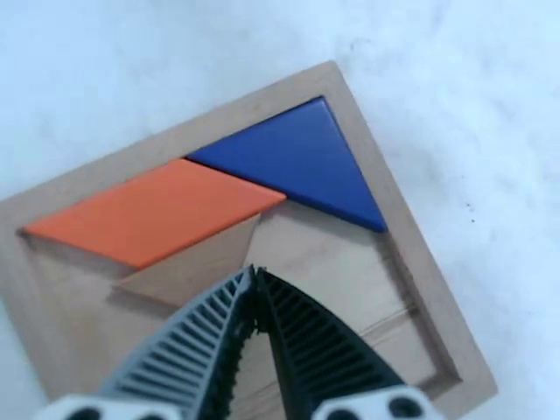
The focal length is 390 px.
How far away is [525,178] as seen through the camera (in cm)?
14.6

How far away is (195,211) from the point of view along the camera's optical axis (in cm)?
11.8

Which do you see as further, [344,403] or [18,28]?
[18,28]

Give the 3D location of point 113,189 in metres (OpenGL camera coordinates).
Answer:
(-0.049, 0.006, -0.116)

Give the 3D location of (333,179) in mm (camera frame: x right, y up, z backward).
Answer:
(17, 9, -125)

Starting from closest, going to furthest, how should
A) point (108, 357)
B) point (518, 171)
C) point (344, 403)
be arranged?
point (344, 403), point (108, 357), point (518, 171)

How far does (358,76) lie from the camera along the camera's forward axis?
0.463ft

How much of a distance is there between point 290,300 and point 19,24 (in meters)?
0.123

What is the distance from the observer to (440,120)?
144mm

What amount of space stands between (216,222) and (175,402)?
52mm

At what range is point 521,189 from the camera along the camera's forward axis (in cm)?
14.5

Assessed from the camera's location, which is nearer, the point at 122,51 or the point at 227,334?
the point at 227,334

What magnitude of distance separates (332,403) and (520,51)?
0.488ft

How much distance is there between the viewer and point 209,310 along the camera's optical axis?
101 mm

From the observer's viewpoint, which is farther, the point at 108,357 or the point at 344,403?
the point at 108,357

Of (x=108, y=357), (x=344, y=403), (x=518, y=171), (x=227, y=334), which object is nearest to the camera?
(x=344, y=403)

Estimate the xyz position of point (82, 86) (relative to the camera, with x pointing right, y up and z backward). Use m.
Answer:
(-0.063, 0.040, -0.127)

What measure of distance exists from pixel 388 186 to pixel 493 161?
0.046m

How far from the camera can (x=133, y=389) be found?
0.080 m

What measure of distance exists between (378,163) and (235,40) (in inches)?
2.53

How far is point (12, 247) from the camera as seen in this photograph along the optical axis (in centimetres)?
11.3

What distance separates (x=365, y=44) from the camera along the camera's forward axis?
5.63 inches

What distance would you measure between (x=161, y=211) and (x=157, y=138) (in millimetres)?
22
